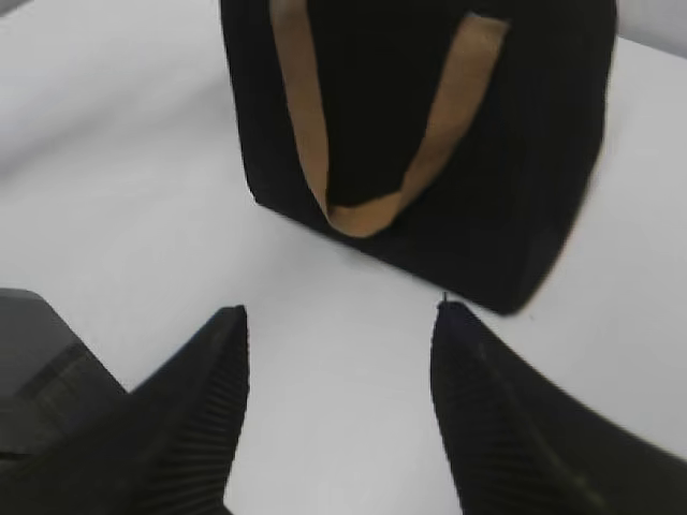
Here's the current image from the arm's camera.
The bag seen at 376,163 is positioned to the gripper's right.
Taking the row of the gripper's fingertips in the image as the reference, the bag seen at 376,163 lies above it.
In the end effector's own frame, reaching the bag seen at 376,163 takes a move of 0.026 m right, 0.021 m down and 0.219 m forward.
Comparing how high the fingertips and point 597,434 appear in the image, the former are higher.
